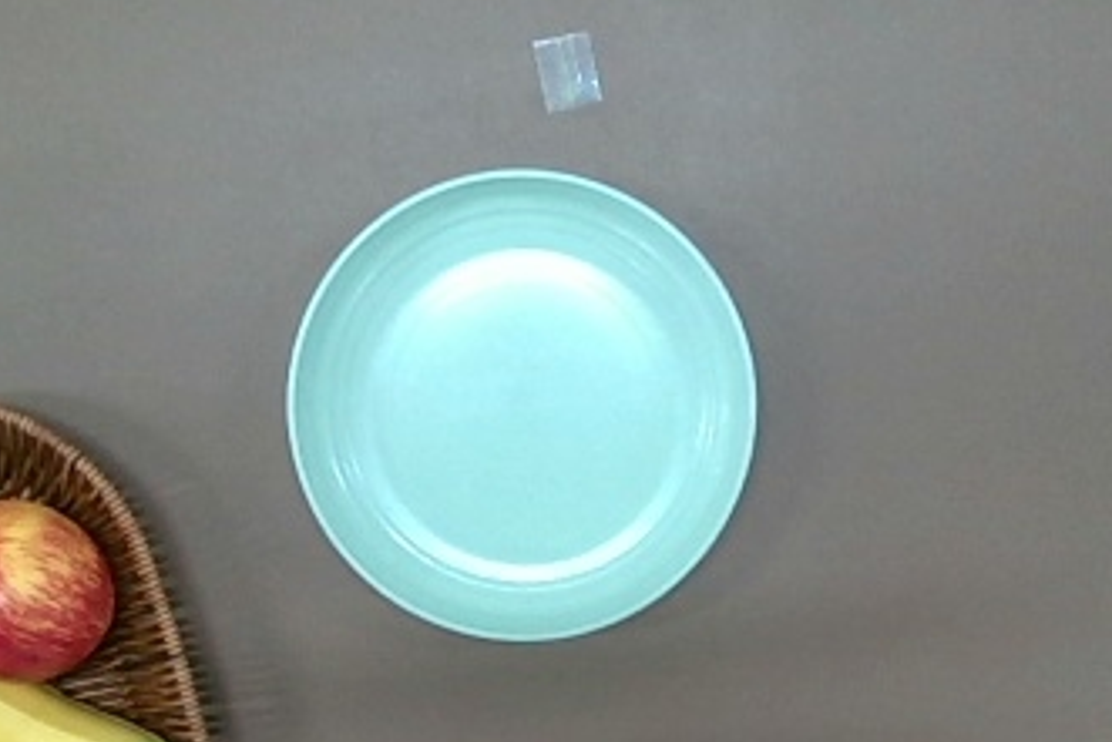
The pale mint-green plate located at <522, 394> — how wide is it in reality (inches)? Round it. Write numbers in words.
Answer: eight inches
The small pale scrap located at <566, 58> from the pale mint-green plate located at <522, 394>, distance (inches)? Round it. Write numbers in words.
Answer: six inches
